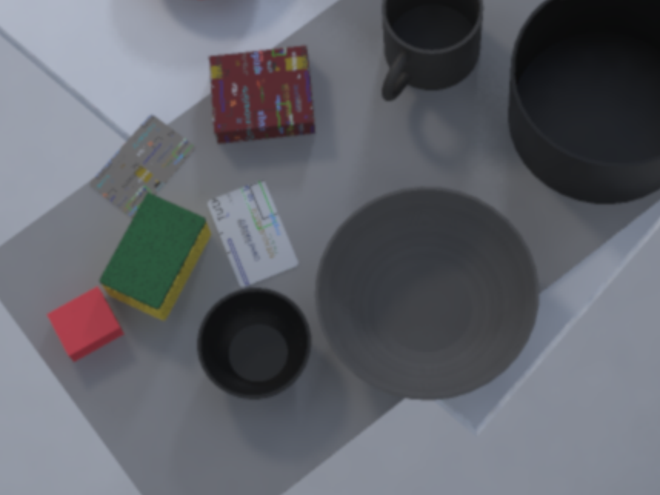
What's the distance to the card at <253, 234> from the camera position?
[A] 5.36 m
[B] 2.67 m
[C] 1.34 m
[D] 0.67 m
[C]

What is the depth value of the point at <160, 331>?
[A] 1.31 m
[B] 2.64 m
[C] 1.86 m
[A]

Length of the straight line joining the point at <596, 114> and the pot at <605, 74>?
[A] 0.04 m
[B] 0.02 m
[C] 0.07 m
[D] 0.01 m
[A]

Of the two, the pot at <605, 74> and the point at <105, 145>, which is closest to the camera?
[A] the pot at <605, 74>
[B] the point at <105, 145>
[A]

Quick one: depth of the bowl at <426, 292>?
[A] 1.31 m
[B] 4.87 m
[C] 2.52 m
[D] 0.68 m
[A]

